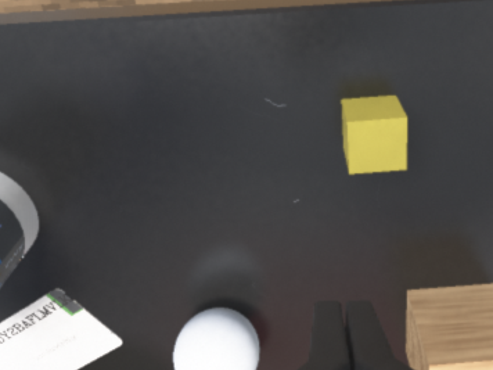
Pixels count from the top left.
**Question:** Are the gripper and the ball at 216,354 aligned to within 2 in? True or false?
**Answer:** false

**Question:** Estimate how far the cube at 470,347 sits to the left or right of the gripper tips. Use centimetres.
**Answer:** 7.5 cm right

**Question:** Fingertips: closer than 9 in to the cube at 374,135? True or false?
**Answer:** true

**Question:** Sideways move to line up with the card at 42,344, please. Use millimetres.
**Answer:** 169 mm left

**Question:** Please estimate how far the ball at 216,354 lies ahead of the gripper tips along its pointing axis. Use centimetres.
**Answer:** 11.0 cm

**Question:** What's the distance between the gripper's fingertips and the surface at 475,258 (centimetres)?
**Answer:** 17.2 cm

